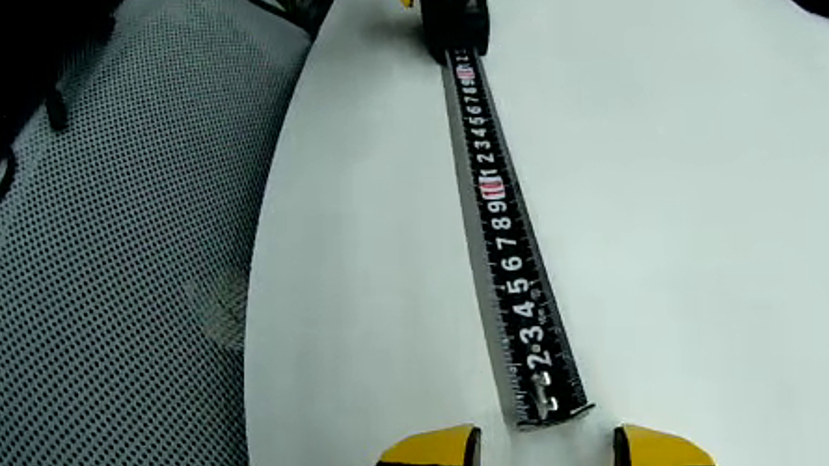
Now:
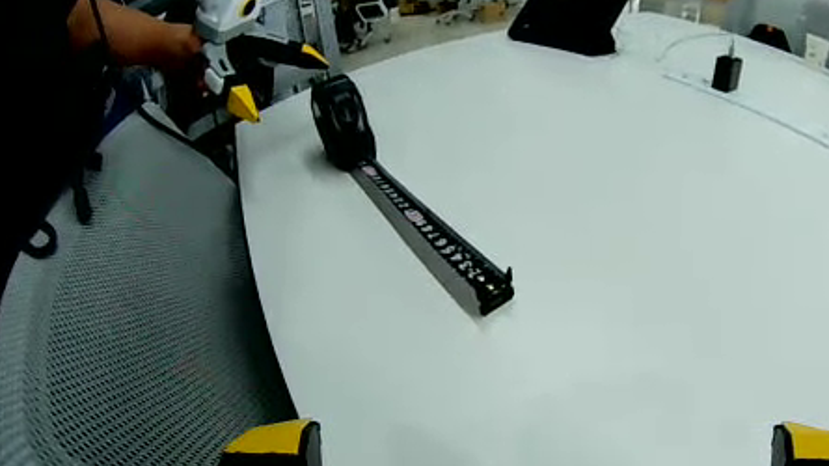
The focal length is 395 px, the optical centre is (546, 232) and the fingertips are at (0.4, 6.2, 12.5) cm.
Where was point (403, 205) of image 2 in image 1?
[484, 158]
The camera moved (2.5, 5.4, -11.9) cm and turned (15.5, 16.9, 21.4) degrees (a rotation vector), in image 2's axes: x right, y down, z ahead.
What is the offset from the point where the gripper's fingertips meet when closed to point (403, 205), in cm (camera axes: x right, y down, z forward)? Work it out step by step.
In image 1: (484, 158)
Lens distortion: small
Without the rotation = (484, 158) rotated by (-15.5, -16.9, -21.4) degrees = (353, 316)
Shift in y = 316 − 205 = 111 px
Pixels from centre = 316 − 232 = 84 px
Depth = (focal length × move down − pixels from centre × move ahead) ÷ shift = (395 × 5.4 − 84 × (-11.9)) ÷ 111 = (2133 − (-999.6)) ÷ 111 = 3132.6 ÷ 111 = 28.2 cm
Right of the camera ≈ -10.8 cm
Down from the camera ≈ -2.0 cm
Offset = (right, down, depth) − fingertips = (-10.8, -2.0, 28.2) − (0.4, 6.2, 12.5) = (-11.2, -8.2, 15.7) cm
Would the fingertips close on that exact spot? no
